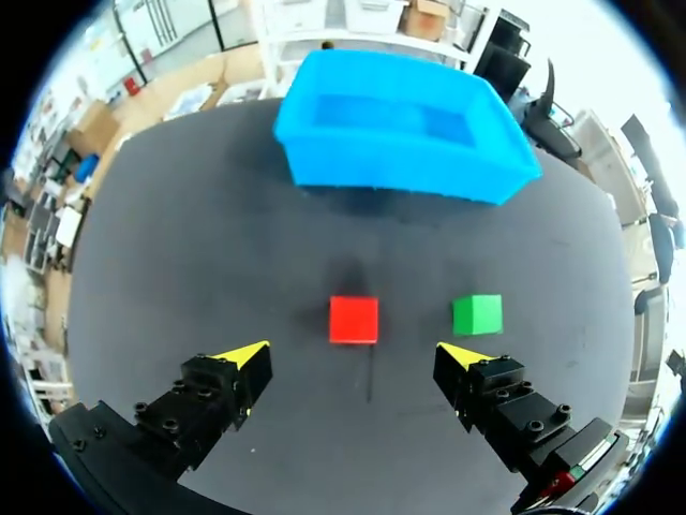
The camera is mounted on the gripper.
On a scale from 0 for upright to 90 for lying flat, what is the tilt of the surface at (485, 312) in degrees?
90 degrees
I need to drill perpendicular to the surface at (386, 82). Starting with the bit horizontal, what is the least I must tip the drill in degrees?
4 degrees
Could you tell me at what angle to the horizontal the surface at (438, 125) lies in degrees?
3 degrees
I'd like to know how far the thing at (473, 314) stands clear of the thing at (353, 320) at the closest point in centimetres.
6.8cm
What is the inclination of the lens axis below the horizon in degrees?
73 degrees
